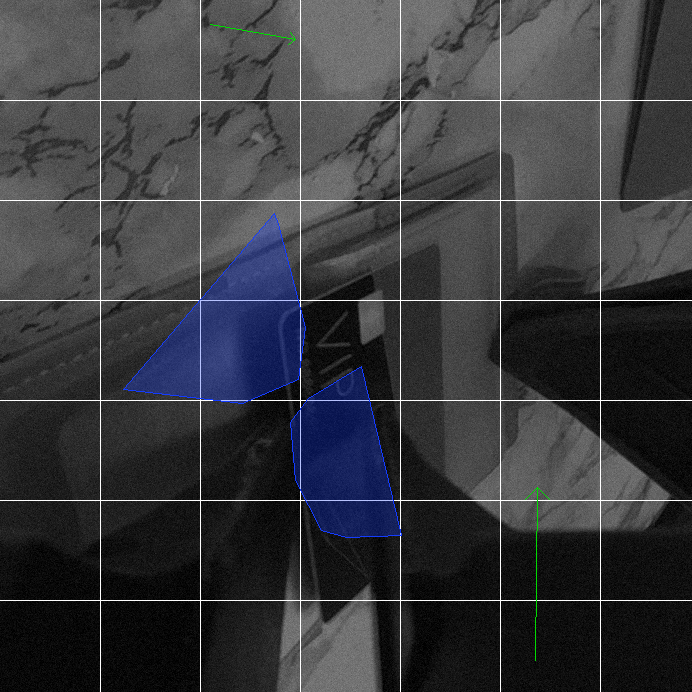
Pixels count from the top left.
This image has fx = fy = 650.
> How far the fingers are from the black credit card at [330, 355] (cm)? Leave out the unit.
2
